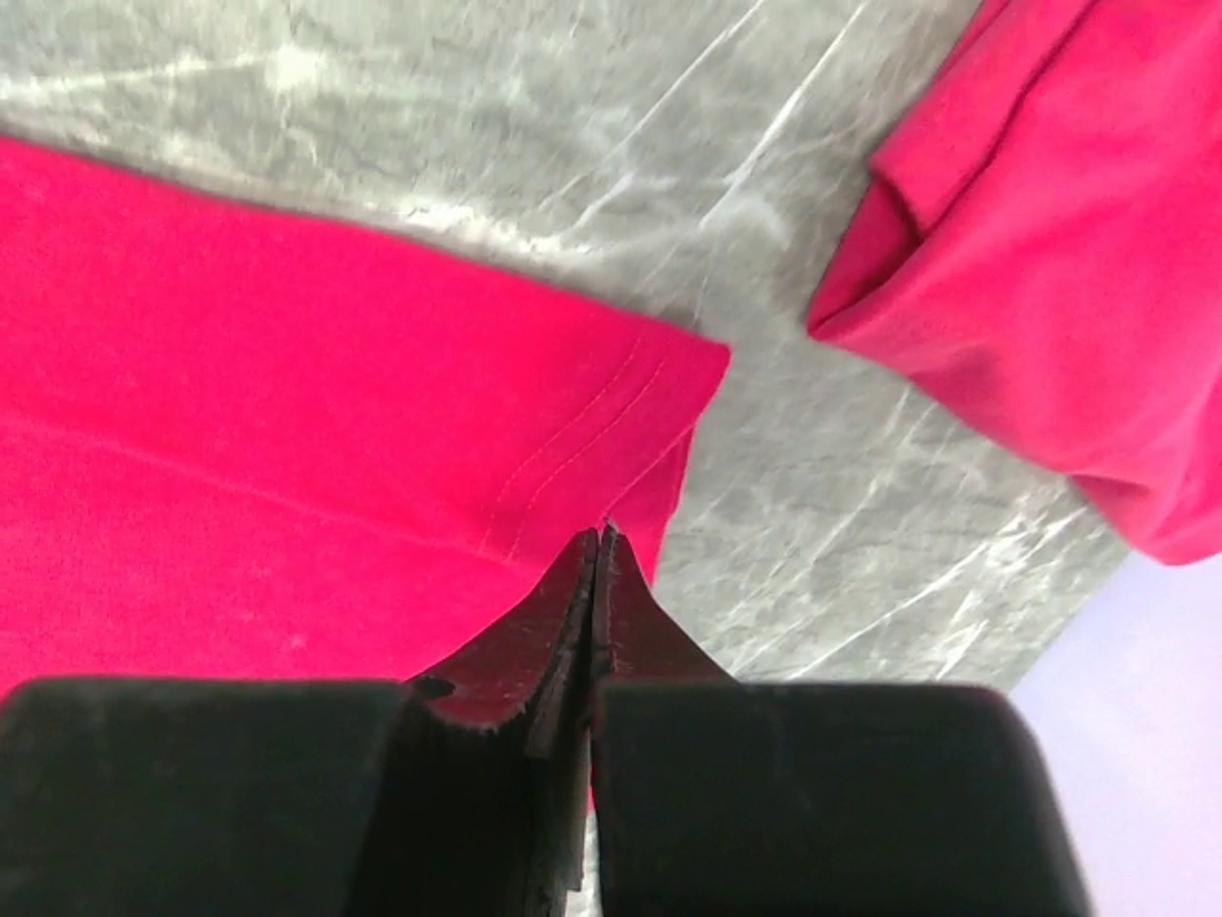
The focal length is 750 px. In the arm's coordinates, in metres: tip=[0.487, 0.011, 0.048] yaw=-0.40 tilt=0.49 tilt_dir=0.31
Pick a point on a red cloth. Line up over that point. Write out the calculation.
Red cloth: at (1028, 266)
Going straight down, the gripper lands at: (557, 474)
Gap right in the picture ≈ 0.109 m
Gap up in the picture ≈ 0.040 m
Picture right, in the arm's axes = (cos(yaw), sin(yaw)) = (cos(-0.40), sin(-0.40)) = (0.921, -0.389)
Picture up, in the arm's axes = (-sin(yaw), cos(yaw)) = (0.389, 0.921)
Move = gap right × picture right + gap up × picture up = 0.109 × (0.921, -0.389) + 0.040 × (0.389, 0.921) = (0.116, -0.006) m
New position = tip + move = (0.487, 0.011) + (0.116, -0.006) = (0.603, 0.005) m
Distance to move = √(0.116² + (-0.006)²) = 0.116 m
Lined up before moving (within 0.02 m)? 0.116 ≥ 0.02, so no
